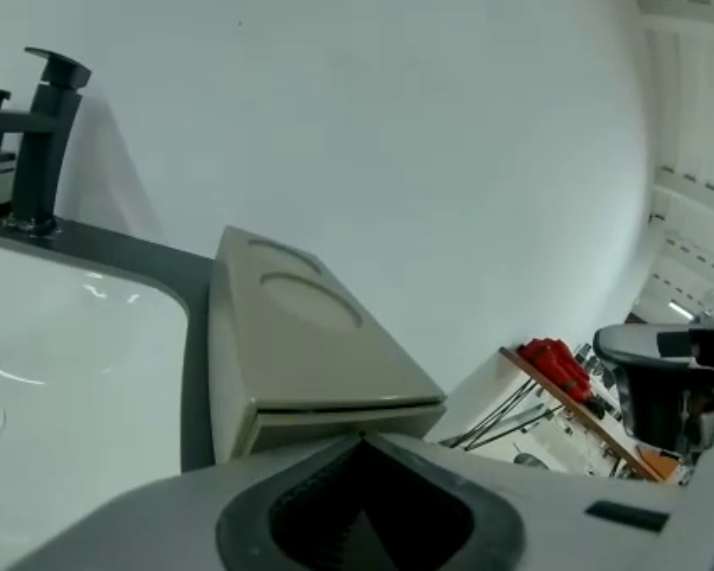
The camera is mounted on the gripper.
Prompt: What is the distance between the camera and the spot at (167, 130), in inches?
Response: 9.2 in

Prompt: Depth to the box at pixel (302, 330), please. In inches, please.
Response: 5.2 in

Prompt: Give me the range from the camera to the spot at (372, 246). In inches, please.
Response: 17.3 in

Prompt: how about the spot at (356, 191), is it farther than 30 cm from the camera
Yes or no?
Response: Yes

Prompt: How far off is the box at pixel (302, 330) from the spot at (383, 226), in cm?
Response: 33.3 cm

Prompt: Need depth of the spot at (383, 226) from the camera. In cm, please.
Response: 43.1 cm

